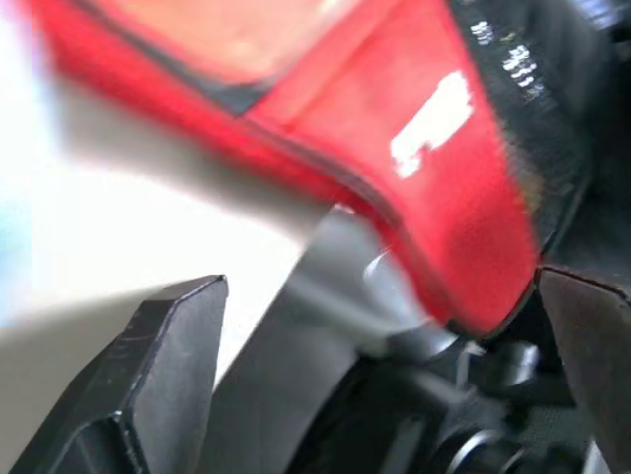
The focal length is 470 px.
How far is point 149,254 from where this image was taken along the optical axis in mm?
104

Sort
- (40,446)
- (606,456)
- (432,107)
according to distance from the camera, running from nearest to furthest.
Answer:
(40,446), (606,456), (432,107)

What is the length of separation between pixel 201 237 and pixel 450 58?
0.088 meters

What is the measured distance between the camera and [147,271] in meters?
0.104

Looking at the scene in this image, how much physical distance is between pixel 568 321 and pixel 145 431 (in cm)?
8.2

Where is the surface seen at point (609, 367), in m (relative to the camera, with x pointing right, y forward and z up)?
(0.051, 0.078, -0.023)

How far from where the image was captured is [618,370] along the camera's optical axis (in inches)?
2.97

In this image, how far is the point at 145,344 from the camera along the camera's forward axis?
7.1 centimetres

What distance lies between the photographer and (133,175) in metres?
0.099

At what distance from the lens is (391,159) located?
0.120 m

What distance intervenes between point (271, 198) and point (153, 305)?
4.9 cm

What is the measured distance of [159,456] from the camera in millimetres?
67

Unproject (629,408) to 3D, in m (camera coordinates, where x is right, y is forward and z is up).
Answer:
(0.051, 0.073, -0.028)

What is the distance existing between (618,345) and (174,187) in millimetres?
92

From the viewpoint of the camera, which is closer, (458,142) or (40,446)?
(40,446)

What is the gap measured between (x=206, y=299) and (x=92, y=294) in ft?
0.085

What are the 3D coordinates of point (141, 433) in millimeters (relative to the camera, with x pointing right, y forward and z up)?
(-23, 63, -26)

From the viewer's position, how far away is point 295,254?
0.414ft

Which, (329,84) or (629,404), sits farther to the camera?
(329,84)

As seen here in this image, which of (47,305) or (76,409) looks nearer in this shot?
(76,409)

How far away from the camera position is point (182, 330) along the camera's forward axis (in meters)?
0.079

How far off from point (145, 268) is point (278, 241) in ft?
0.112

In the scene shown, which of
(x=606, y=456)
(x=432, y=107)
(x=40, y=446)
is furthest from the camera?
(x=432, y=107)
